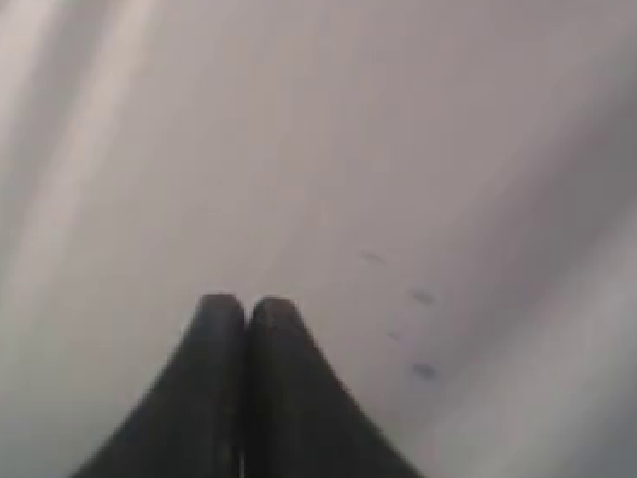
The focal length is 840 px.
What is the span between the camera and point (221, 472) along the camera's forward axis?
0.078 metres

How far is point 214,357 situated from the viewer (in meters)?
0.098

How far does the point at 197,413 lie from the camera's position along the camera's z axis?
0.086 metres

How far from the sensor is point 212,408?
0.088 meters

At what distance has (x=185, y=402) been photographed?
88 mm

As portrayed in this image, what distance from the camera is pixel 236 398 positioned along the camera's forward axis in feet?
0.309

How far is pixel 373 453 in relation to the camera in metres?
0.083

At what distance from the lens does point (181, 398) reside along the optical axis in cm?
8.9

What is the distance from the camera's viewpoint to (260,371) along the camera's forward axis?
3.86 inches
